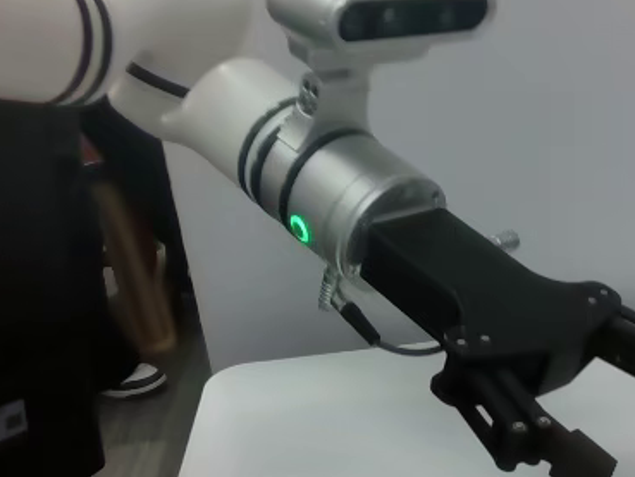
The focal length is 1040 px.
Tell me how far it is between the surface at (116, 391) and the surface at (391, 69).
1771 millimeters.

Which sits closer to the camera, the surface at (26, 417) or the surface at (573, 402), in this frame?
The surface at (573, 402).

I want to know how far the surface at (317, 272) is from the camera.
779 millimeters.

